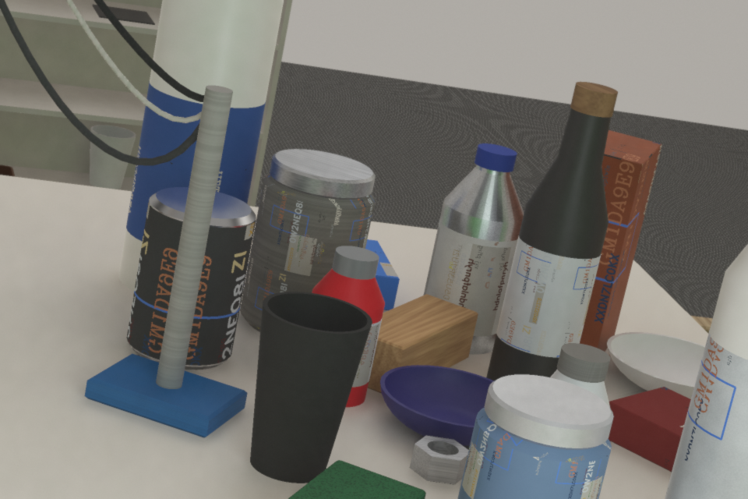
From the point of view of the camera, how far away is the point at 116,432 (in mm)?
1097

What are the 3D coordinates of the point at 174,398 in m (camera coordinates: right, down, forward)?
(-0.126, 0.094, 1.127)

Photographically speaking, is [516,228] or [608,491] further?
[516,228]

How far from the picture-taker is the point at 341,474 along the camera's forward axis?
1019 millimetres

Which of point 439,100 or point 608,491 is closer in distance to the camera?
point 608,491

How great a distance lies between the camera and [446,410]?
122.6 centimetres

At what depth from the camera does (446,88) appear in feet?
19.327

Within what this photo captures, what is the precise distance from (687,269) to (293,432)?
3406 millimetres

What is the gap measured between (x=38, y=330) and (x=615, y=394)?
42.9 cm

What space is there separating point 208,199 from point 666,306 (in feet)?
1.955

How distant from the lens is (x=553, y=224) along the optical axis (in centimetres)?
123.6

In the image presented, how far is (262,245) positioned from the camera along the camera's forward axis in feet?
4.247

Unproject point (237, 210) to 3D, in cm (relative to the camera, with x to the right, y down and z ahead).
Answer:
(-9.3, -2.7, 121.2)

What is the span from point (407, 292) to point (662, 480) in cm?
34.2

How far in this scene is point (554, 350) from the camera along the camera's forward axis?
1.262 meters

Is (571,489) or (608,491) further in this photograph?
(608,491)

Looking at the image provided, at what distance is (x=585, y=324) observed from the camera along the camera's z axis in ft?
4.473
